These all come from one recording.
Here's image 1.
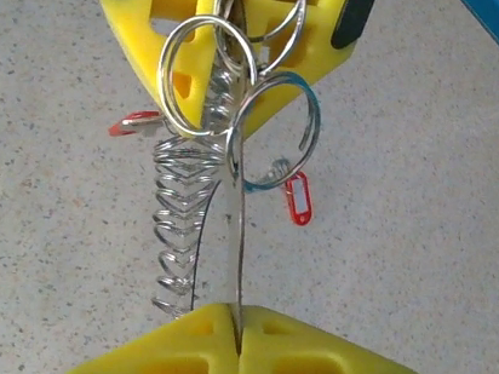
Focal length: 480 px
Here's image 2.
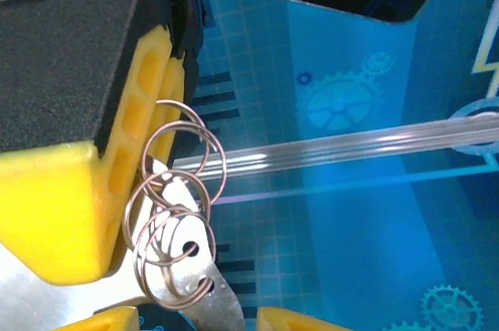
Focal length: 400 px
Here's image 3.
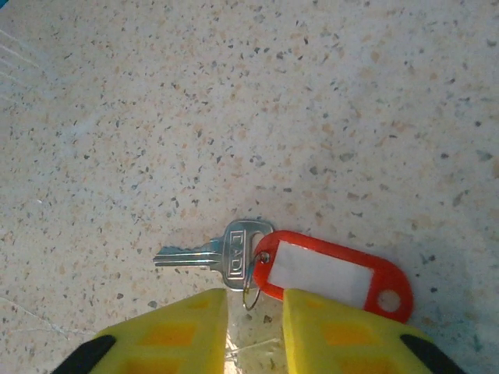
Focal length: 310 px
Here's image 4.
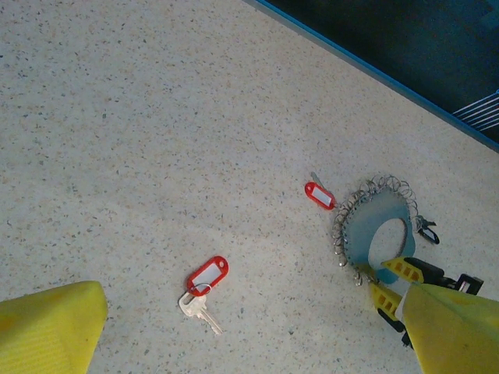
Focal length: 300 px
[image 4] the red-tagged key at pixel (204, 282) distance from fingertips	20.9 centimetres.
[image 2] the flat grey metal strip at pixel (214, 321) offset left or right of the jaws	Right by 0.5 centimetres.
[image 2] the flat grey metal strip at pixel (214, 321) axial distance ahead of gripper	0.8 centimetres.
